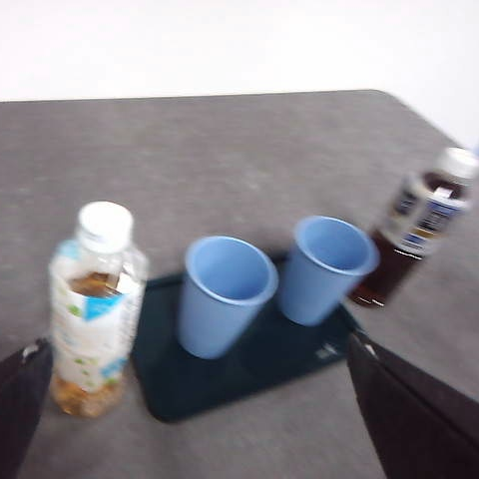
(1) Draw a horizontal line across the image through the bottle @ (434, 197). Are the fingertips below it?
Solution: Yes.
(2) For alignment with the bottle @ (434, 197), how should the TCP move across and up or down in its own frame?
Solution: It's 9.0 inches right and 1.8 inches down in the gripper's frame.
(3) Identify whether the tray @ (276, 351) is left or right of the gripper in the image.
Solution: My answer: right.
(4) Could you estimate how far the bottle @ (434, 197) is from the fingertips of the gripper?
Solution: About 15.8 inches straight-line.
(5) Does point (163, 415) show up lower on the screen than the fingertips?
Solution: Yes.
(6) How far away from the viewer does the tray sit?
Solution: About 18.8 inches.
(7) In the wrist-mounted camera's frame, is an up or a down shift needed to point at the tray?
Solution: The answer is down.
